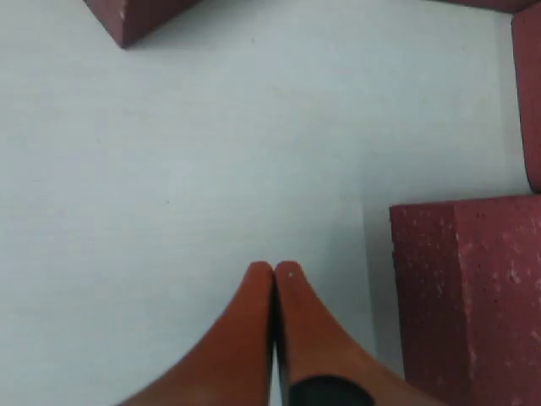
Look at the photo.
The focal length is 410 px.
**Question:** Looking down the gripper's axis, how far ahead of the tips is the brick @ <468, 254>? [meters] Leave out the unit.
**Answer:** 0.069

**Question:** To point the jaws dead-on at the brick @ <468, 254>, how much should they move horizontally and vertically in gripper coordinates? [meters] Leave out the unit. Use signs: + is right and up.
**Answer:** [0.090, -0.026]

